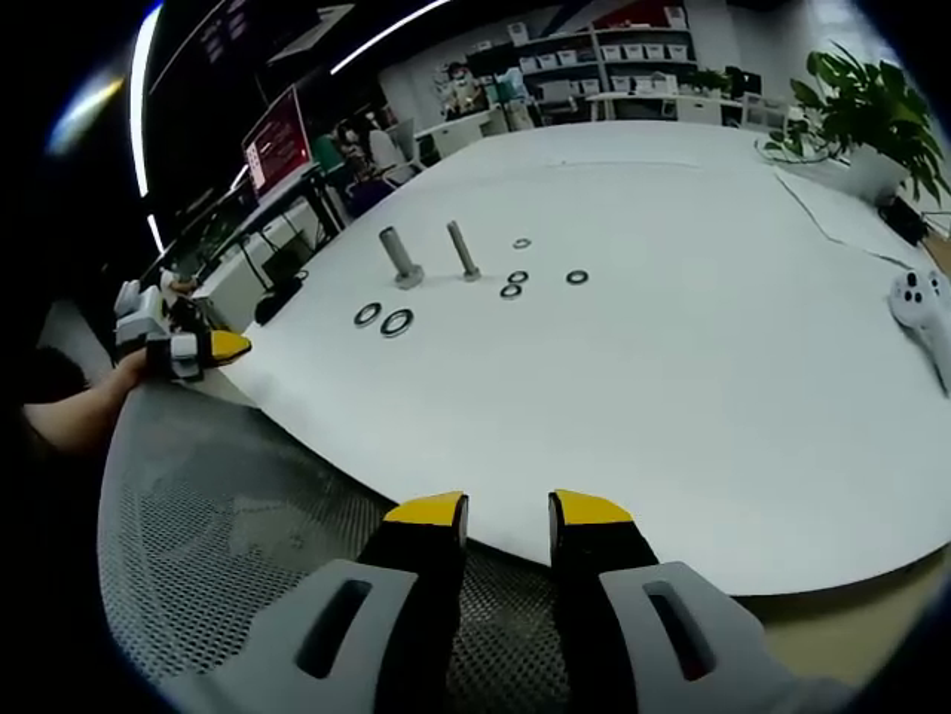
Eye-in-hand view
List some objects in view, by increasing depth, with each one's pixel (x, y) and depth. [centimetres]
metal washer: [366, 316]; 31.7 cm
computer monitor: [277, 145]; 53.0 cm

